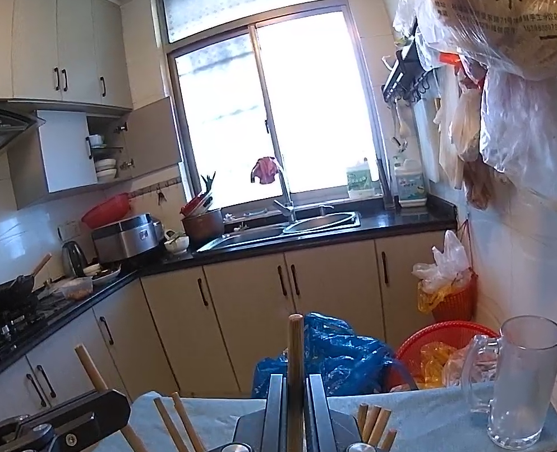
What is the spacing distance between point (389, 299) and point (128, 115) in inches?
73.28

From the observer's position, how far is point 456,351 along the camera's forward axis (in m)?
0.75

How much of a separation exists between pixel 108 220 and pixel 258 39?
1.39 m

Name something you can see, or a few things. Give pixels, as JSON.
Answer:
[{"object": "glass mug", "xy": [520, 385]}]

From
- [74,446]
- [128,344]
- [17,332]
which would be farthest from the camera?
[128,344]

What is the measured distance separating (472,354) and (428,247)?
100.4cm

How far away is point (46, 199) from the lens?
153.4cm

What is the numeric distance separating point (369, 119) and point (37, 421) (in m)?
1.96

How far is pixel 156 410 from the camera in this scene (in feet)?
1.70

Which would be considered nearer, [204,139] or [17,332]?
[17,332]

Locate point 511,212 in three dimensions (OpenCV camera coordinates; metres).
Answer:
(0.565, -0.060, 0.706)

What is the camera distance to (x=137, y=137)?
6.597ft

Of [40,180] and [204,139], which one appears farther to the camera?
[204,139]

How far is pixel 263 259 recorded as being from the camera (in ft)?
4.66

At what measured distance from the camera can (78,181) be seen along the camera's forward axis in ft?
5.12

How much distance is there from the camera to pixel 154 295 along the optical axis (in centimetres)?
156.2

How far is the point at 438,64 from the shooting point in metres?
0.70

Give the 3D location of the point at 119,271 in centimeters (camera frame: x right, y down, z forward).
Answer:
(-74.2, 18.7, 148.2)
